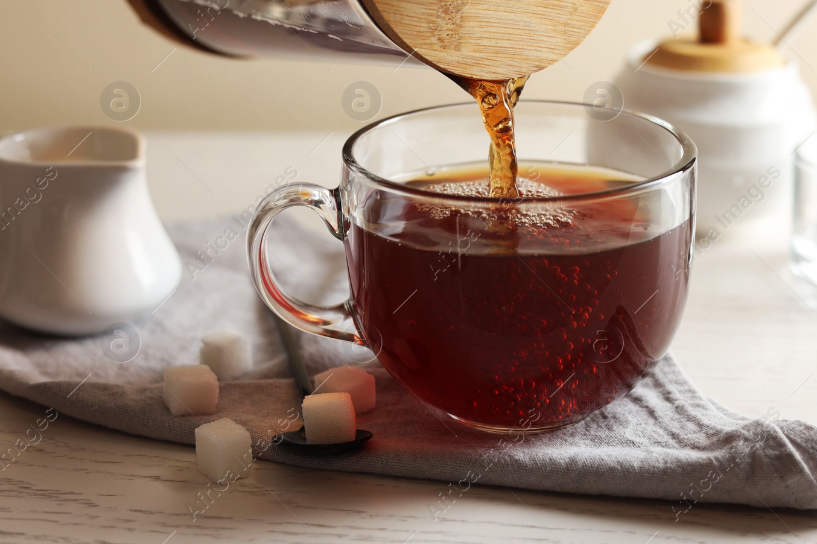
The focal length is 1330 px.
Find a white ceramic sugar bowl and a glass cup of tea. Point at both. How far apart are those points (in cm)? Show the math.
White ceramic sugar bowl: pixel (725, 114), depth ≈ 55.4 cm
Glass cup of tea: pixel (503, 259), depth ≈ 36.8 cm
Offset across the image ≈ 11.0 cm
Depth offset = 55.4 - 36.8 = 18.6 cm
Straight-line distance = √(offset across the image² + depth offset²) = √(11.0² + 18.6²) = 21.6 cm
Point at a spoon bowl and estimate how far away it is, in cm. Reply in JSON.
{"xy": [324, 447], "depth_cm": 39.0}
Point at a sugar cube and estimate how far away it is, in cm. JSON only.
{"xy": [223, 450], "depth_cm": 38.3}
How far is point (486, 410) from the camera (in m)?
0.391
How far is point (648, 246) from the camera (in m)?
0.380
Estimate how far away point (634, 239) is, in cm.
37.8
